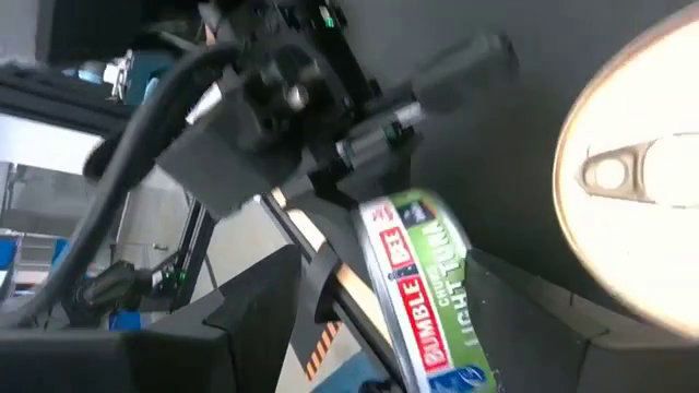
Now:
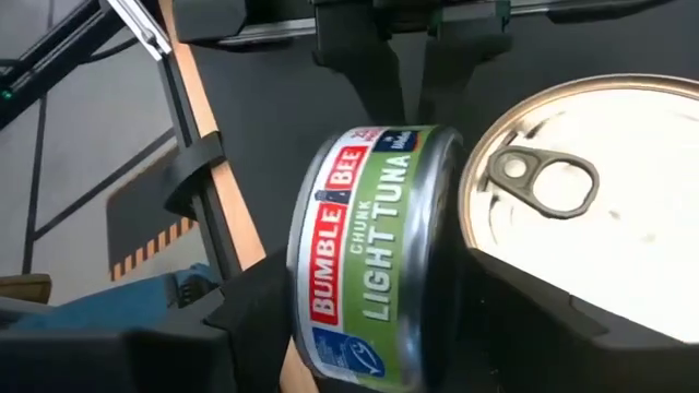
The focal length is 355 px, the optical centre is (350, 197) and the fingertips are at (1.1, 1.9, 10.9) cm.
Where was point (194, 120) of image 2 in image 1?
[305, 239]
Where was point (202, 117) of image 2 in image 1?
[310, 233]
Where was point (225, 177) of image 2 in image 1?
[350, 277]
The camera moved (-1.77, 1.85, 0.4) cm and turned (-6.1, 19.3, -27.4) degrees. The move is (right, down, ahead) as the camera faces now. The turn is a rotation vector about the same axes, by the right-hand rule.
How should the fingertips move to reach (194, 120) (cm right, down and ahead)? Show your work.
Match in image 1: (305, 239)
Lens distortion: small
Without the rotation = (305, 239) rotated by (6.1, -19.3, 27.4) degrees = (171, 146)
Disparity in y = 146 - 120 = 26 px
Pixels from centre = 146 - 197 = -51 px
Depth = (focal length * move down - pixels from centre * move ahead) / disparity = (355 * 1.85 - (-51) * 0.4) / 26 = (656.75 - (-20.4)) / 26 = 677.15 / 26 = 26.0 cm
Right of the camera = (x - centre x) * depth / focal length = (194 - 350) * 26.0 / 355 = -11.4 cm
Down from the camera = (y - centre y) * depth / focal length = (120 - 197) * 26.0 / 355 = -5.6 cm
From the fingertips = (right, down, depth) - fingertips = (-11.4, -5.6, 26.0) - (1.1, 1.9, 10.9) = (-12.5, -7.5, 15.1) cm
Between the fingers? no
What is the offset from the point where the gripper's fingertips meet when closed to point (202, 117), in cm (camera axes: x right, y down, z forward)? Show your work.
Match in image 1: (310, 233)
Lens distortion: small
Without the rotation = (310, 233) rotated by (6.1, -19.3, 27.4) degrees = (179, 143)
Disparity in y = 143 - 117 = 26 px
Pixels from centre = 143 - 197 = -54 px
Depth = (focal length * move down - pixels from centre * move ahead) / disparity = (355 * 1.85 - (-54) * 0.4) / 26 = (656.75 - (-21.6)) / 26 = 678.35 / 26 = 26.1 cm
Right of the camera = (x - centre x) * depth / focal length = (202 - 350) * 26.1 / 355 = -10.9 cm
Down from the camera = (y - centre y) * depth / focal length = (117 - 197) * 26.1 / 355 = -5.9 cm
From the fingertips = (right, down, depth) - fingertips = (-10.9, -5.9, 26.1) - (1.1, 1.9, 10.9) = (-12.0, -7.8, 15.2) cm
Between the fingers? no
